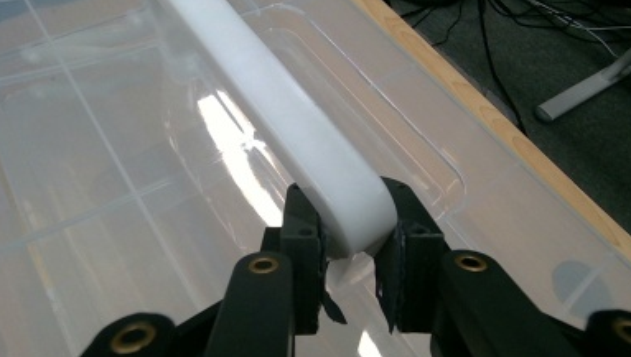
Q: What's the camera's distance to the white carry handle at <282, 107>?
A: 96 millimeters
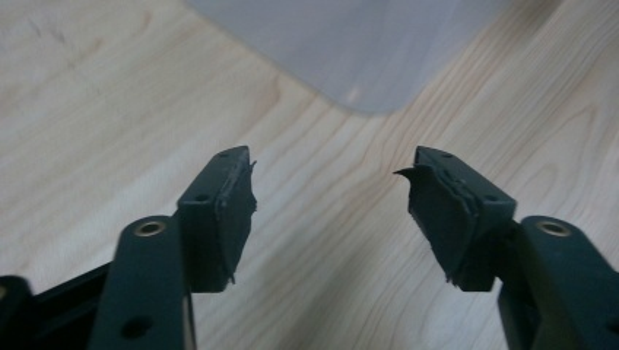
Q: What's the camera's distance to the box at <351, 50>?
A: 180 millimeters
